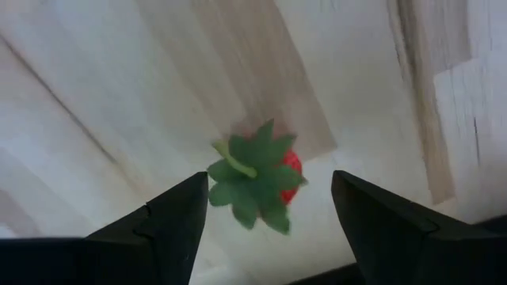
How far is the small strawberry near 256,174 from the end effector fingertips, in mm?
Approx. 13 millimetres.
